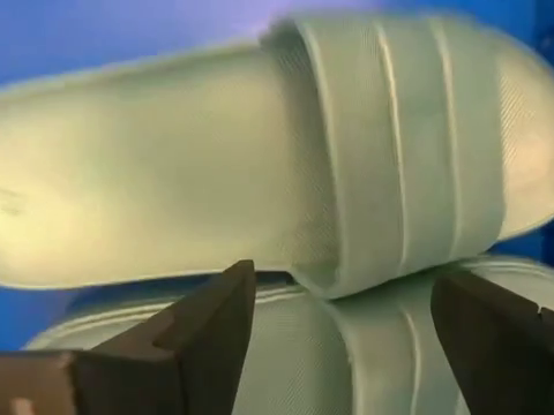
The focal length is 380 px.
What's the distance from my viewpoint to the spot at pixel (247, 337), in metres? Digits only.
0.096
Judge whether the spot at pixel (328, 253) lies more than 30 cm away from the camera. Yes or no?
No
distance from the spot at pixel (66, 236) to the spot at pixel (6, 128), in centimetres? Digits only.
4.5
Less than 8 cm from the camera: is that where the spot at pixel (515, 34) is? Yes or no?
No
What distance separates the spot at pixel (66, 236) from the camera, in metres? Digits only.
0.153
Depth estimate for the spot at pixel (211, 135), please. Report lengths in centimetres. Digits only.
15.1
